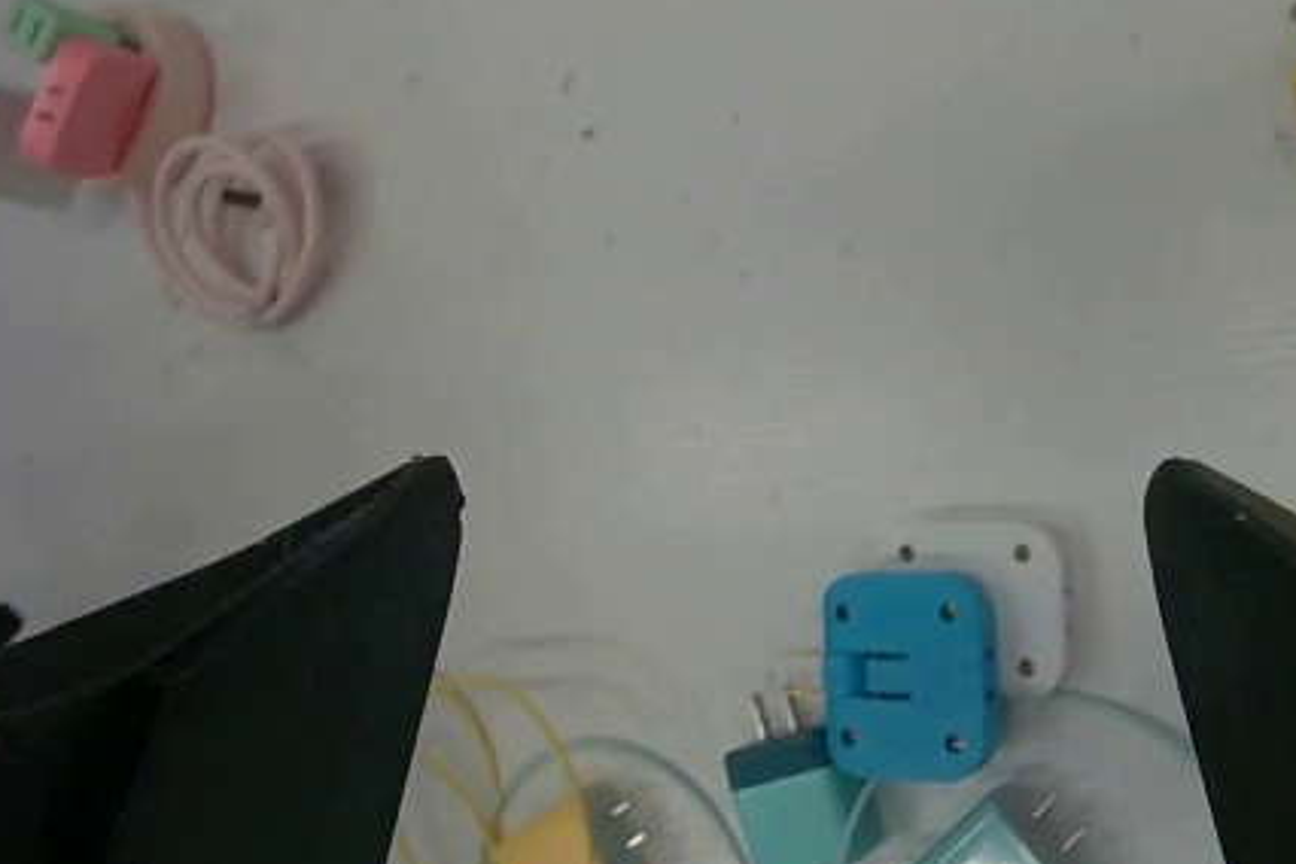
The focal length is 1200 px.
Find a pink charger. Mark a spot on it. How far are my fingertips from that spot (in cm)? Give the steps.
Where the fingertips would meet: pixel (801, 489), depth: about 14.9 cm
Pink charger: pixel (80, 126), depth: about 54.6 cm
Forward = object depth - fingertip depth = 54.6 - 14.9 = 39.7 cm
Right of the fingertips: about -33.6 cm
Down from the fingertips: about -11.9 cm
Total distance = sqrt(forward^2 + right^2 + down^2) = sqrt(39.7^2 + (-33.6)^2 + (-11.9)^2) = 53.4 cm
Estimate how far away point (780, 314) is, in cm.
45.0
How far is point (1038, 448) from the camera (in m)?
0.401
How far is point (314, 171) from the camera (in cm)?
57.0
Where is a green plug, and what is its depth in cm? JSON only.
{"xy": [41, 22], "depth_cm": 55.9}
